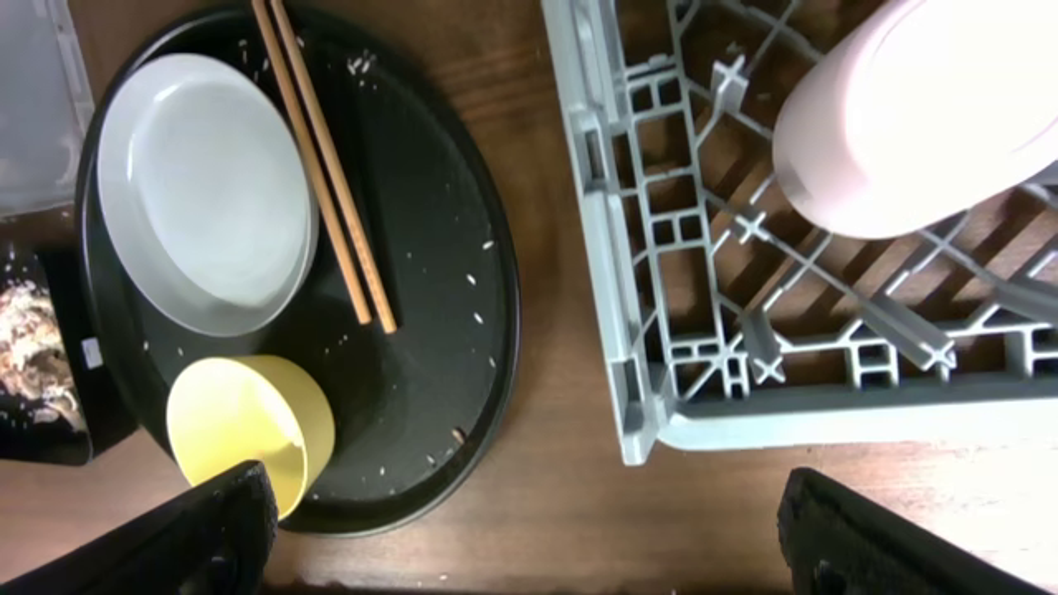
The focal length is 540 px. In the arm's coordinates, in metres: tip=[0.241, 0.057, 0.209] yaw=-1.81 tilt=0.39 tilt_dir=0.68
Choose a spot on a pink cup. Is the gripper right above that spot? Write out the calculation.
Pink cup: at (926, 108)
Where the gripper would land: (622, 329)
Error right in the image ≈ 0.080 m
Error up in the image ≈ 0.075 m
Image right, in the arm's axes = (cos(yaw), sin(yaw)) = (cos(-1.81), sin(-1.81)) = (-0.237, -0.972)
Image up, in the arm's axes = (-sin(yaw), cos(yaw)) = (0.972, -0.237)
Move = error right × image right + error up × image up = 0.080 × (-0.237, -0.972) + 0.075 × (0.972, -0.237) = (0.054, -0.096) m
Goal = tip + move = (0.241, 0.057) + (0.054, -0.096) = (0.295, -0.039) m
Length of the move = √(0.054² + (-0.096)²) = 0.110 m
Lined up (within 0.02 m)? 0.110 ≥ 0.02, so no
